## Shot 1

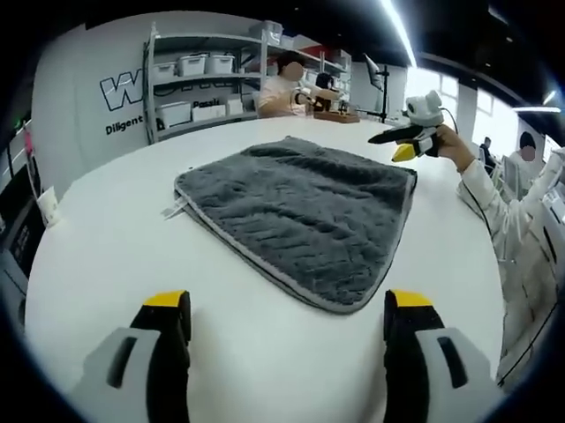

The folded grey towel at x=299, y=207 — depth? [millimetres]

220

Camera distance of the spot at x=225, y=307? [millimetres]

126

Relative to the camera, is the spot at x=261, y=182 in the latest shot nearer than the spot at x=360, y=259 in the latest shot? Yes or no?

No

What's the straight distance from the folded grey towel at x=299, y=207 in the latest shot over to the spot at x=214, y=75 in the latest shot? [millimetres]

2229

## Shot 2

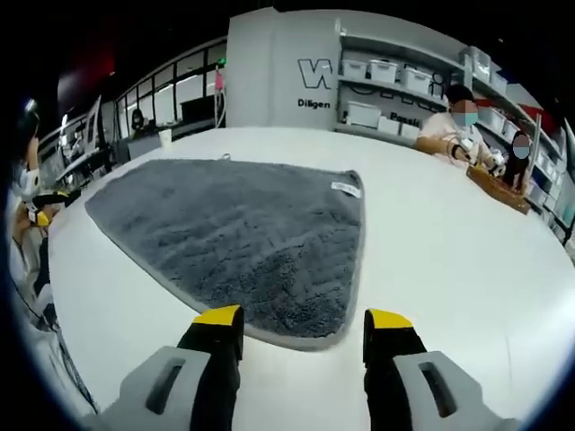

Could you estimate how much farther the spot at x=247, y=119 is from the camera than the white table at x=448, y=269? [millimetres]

2274

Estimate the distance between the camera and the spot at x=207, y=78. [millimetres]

2635

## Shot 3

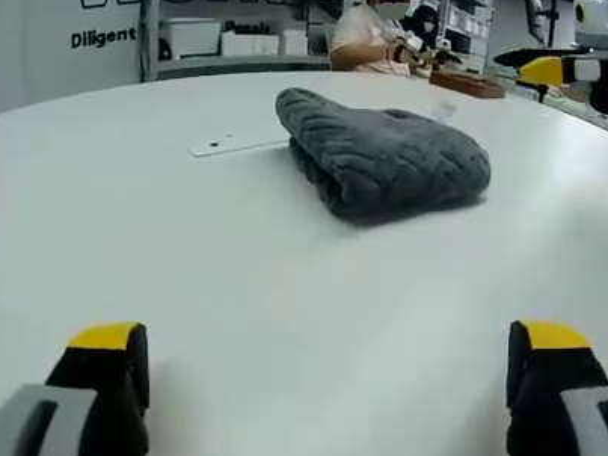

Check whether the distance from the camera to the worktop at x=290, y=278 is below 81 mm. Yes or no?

No

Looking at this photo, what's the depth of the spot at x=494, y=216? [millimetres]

269

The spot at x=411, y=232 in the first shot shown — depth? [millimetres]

201

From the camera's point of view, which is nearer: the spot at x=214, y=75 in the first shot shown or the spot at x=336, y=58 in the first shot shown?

spot at x=214, y=75 in the first shot shown

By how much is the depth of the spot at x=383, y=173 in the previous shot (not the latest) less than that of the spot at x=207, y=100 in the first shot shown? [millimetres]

1799

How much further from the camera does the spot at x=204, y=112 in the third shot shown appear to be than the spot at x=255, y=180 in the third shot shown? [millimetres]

199

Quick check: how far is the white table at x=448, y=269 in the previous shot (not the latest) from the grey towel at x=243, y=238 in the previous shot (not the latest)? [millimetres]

255

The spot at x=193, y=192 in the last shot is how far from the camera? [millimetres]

274

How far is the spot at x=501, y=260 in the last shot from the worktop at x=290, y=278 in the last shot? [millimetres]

161

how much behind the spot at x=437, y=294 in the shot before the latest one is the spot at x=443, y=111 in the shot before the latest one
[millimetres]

1535

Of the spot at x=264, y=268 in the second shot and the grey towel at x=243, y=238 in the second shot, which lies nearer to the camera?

spot at x=264, y=268 in the second shot

